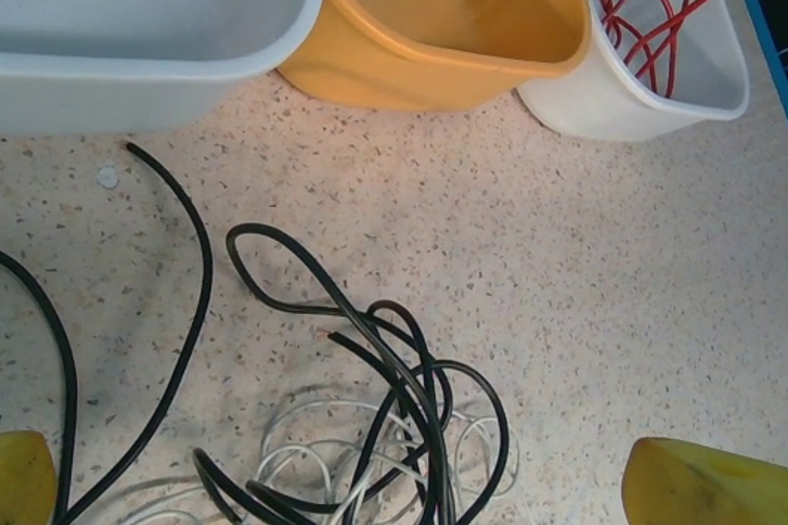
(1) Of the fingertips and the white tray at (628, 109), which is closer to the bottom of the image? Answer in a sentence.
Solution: The fingertips are closer to the bottom edge than the white tray at (628, 109).
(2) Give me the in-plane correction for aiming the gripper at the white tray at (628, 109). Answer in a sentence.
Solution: Getting the TCP in line with the white tray at (628, 109) takes 15.1 centimetres right and 0.5 centimetres up.
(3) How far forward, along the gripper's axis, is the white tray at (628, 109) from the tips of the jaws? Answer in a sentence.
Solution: The along-axis distance from the fingertips to the white tray at (628, 109) works out to 23.8 centimetres.
